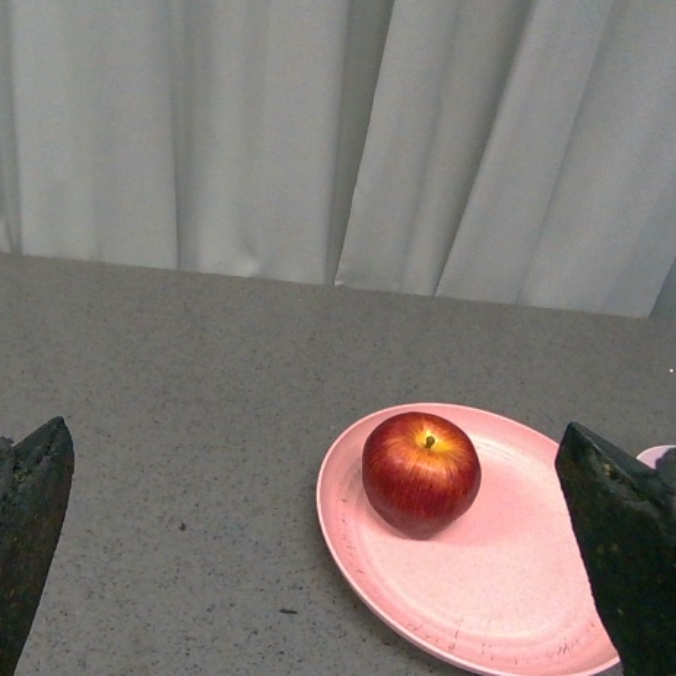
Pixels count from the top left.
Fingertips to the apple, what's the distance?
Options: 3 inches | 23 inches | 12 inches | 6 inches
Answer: 12 inches
